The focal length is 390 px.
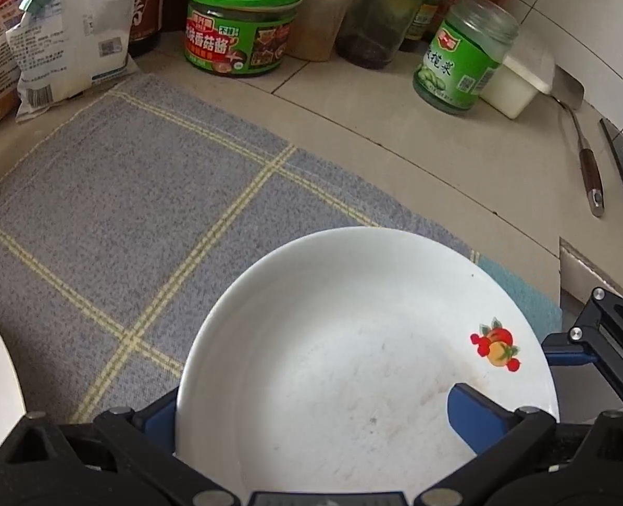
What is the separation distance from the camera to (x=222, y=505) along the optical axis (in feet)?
0.18

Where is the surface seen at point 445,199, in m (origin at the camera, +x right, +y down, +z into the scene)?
(0.107, -0.045, 0.297)

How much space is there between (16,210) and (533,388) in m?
0.32

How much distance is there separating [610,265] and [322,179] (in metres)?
0.33

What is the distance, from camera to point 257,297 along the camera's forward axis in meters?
0.14

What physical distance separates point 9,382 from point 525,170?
45.6 cm

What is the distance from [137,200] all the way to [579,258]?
1.299 feet

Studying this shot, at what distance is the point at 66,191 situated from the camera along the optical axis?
0.21 m

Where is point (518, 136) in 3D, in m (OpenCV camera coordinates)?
(0.244, -0.146, 0.404)

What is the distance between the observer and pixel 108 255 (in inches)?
7.82

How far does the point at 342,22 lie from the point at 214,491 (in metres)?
0.41

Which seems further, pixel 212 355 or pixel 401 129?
pixel 401 129

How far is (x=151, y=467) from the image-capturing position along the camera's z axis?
0.07 metres

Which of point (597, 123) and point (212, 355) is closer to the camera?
point (212, 355)

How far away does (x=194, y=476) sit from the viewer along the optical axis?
6.3cm

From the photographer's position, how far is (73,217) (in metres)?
0.20

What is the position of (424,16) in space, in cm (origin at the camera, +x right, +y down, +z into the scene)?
(13.0, -28.8, 39.0)

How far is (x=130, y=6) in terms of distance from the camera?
24.0 cm

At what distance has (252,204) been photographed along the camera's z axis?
0.24 metres

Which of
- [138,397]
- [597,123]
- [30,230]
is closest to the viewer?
[138,397]

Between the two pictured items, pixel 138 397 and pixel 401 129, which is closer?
pixel 138 397

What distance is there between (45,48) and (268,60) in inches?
7.51

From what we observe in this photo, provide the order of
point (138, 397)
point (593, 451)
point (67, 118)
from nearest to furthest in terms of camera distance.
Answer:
point (593, 451)
point (138, 397)
point (67, 118)
